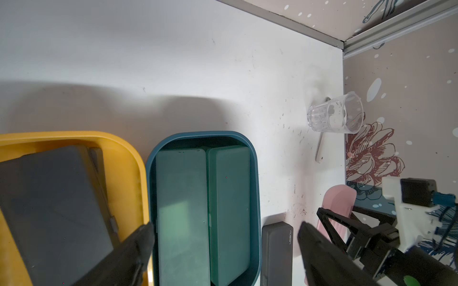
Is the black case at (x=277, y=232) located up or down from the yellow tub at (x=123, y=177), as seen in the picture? down
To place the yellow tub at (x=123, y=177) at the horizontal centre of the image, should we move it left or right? right
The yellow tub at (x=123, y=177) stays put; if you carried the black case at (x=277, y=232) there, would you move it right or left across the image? left
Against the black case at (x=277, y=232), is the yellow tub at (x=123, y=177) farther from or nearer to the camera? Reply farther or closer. closer
